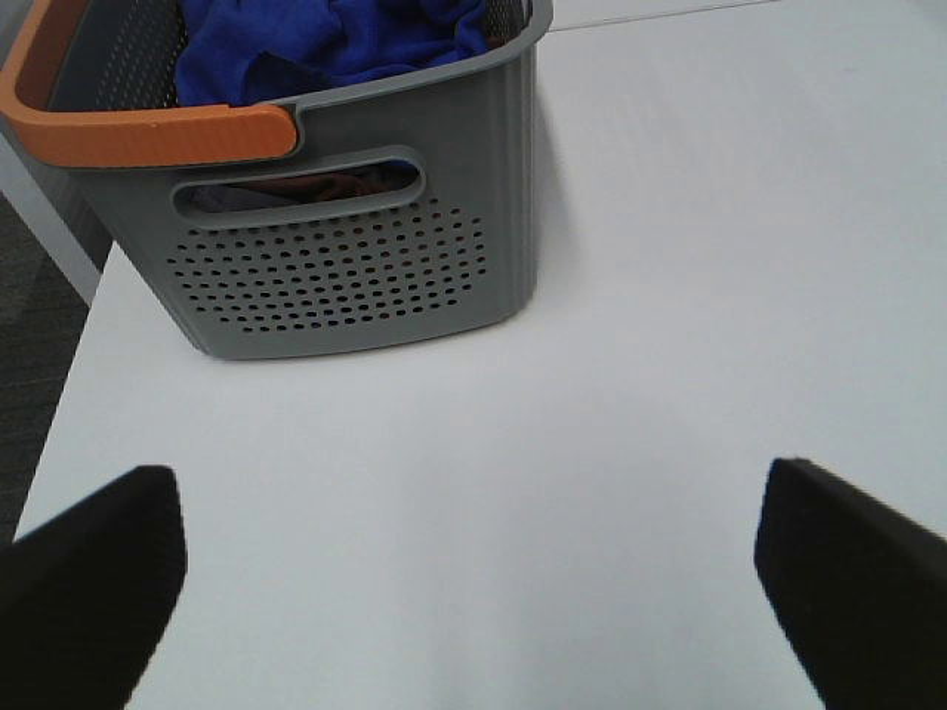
### how far is the orange handle seen at 148,136 off the gripper line vertically in the hand cam
Up: 3.6 centimeters

### would 10 centimeters of forward travel leave the gripper short of the grey perforated basket seen at 355,238
Write 1 for yes and 0 for no.
1

### To grab the grey perforated basket seen at 355,238, do I steer left or right?
Left

### What's the remaining forward stroke to the orange handle seen at 148,136?
Approx. 21.9 centimeters

